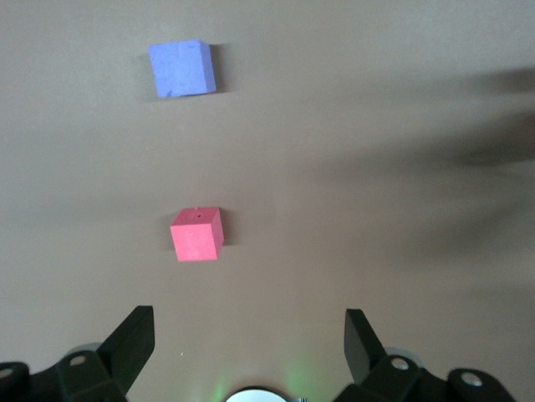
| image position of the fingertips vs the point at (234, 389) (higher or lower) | higher |
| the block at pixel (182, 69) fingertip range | 12.8 inches |
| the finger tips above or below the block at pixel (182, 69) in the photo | below |
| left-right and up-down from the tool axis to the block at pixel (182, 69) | 3.7 inches to the left; 8.0 inches up |
